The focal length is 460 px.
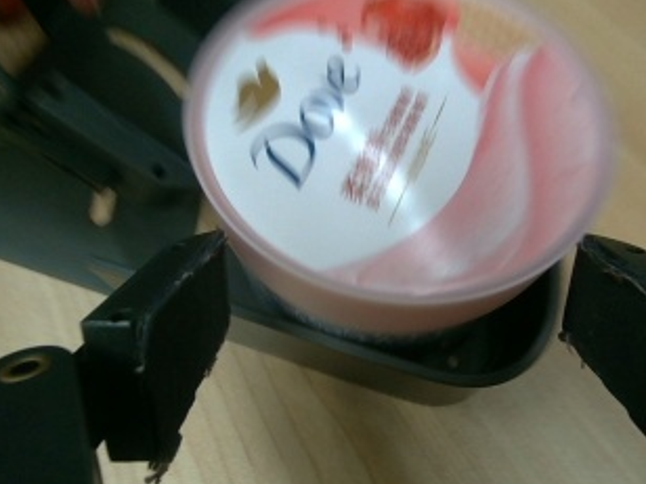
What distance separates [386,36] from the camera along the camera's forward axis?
0.371 ft

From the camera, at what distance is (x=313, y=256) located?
8.7 cm

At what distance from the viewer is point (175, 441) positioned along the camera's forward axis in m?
0.07

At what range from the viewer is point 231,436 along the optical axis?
0.14m

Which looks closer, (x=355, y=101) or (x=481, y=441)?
(x=355, y=101)

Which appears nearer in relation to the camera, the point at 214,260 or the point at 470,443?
the point at 214,260

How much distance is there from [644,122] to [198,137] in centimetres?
19.4

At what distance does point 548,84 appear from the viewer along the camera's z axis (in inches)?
4.14

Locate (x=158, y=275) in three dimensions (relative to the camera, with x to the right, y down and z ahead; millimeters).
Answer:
(-26, 5, 76)

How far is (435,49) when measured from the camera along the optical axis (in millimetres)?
111

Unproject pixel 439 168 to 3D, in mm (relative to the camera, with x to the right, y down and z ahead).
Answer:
(25, -16, 96)

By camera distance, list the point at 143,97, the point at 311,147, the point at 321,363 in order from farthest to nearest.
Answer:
the point at 143,97, the point at 321,363, the point at 311,147

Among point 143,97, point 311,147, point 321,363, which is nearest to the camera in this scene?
point 311,147

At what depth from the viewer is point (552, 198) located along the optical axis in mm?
92

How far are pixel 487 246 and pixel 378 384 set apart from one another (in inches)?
2.57

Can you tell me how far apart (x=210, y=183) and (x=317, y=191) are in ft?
0.07

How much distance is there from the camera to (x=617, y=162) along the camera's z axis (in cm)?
18.2

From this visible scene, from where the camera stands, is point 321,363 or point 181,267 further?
point 321,363

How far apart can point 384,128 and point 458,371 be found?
0.08 meters

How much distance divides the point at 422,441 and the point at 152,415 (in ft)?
0.33

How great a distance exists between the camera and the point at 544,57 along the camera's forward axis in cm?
10.9

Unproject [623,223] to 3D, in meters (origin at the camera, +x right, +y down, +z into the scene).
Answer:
(0.118, -0.007, 0.170)
